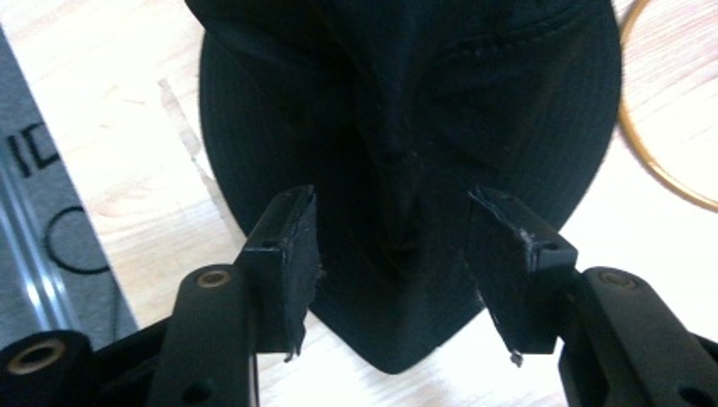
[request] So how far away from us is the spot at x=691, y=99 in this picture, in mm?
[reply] Approximately 209mm.
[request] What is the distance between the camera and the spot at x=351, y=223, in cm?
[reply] Approximately 20.3cm.
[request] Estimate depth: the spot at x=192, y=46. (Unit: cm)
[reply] Approximately 23.9cm.
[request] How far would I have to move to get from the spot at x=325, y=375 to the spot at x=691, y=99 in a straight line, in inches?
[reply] Approximately 10.4in.
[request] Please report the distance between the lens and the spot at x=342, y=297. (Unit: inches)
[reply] Approximately 7.9in.
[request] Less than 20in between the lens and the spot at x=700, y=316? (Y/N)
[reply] Y.
